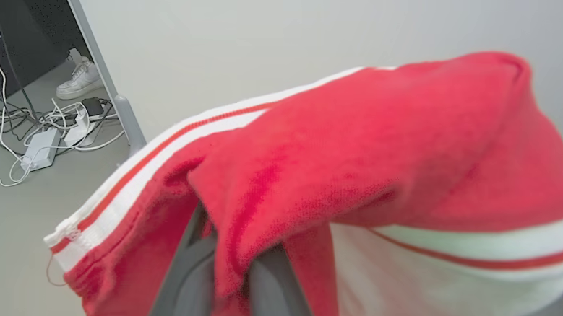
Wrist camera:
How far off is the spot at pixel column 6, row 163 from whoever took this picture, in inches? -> about 42.6 in
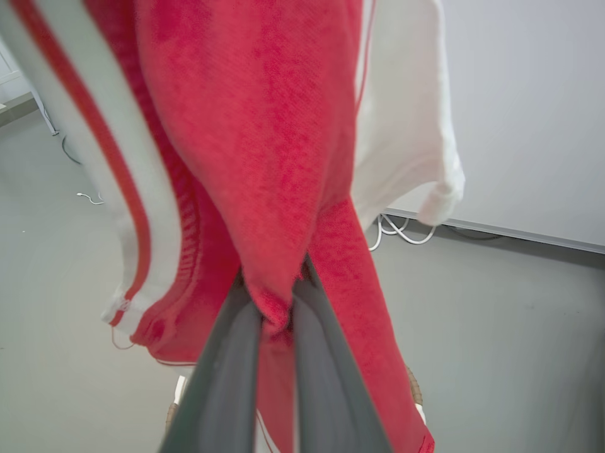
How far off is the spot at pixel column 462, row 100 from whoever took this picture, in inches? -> about 20.7 in
